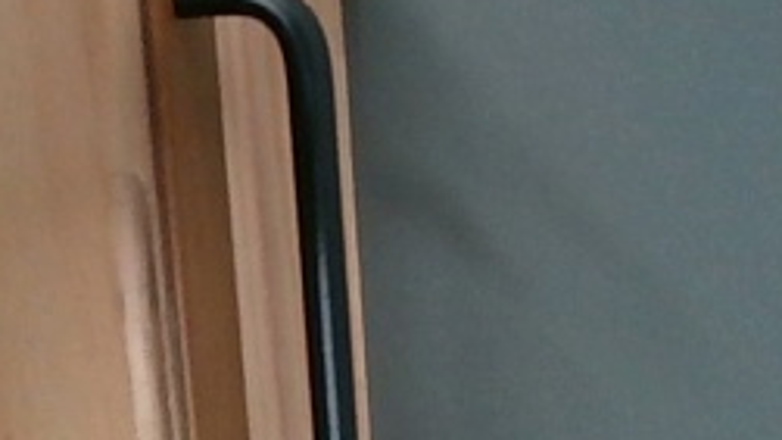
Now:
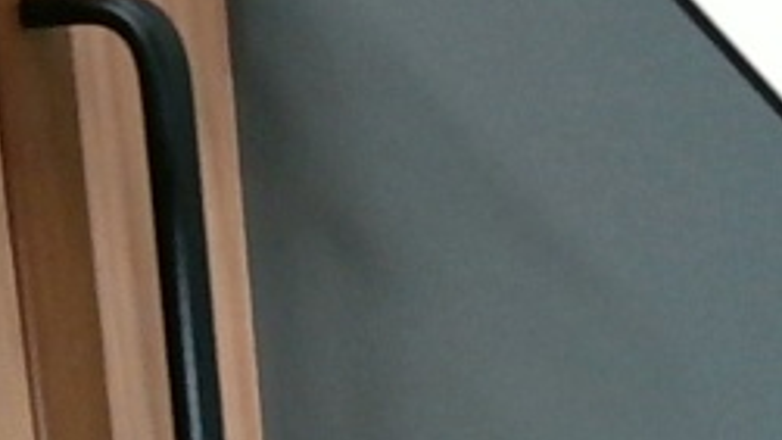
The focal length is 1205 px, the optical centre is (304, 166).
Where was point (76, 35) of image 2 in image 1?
[219, 25]
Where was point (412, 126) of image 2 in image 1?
[520, 110]
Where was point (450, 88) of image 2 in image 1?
[557, 75]
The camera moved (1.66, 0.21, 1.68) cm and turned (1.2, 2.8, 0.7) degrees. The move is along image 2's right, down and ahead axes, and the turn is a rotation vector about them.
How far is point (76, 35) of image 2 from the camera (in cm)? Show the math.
Same point in image 1: (219, 25)
Lens distortion: small
Without the rotation = (219, 25) rotated by (-1.2, -2.8, -0.7) degrees = (158, 51)
Disparity in x = 158 - 76 = 82 px
Pixels from centre = 158 - 304 = -146 px
Depth = (focal length · move right - pixels from centre · move ahead) / disparity = (1205 · 1.66 - (-146) · 1.68) / 82 = (2000.3 - (-245.28)) / 82 = 2245.58 / 82 = 27.4 cm
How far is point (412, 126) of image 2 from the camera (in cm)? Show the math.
Same point in image 1: (520, 110)
Lens distortion: small
Without the rotation = (520, 110) rotated by (-1.2, -2.8, -0.7) degrees = (459, 133)
Disparity in x = 459 - 412 = 47 px
Pixels from centre = 459 - 304 = 155 px
Depth = (focal length · move right - pixels from centre · move ahead) / disparity = (1205 · 1.66 - 155 · 1.68) / 47 = (2000.3 - 260.4) / 47 = 1739.9 / 47 = 37.0 cm
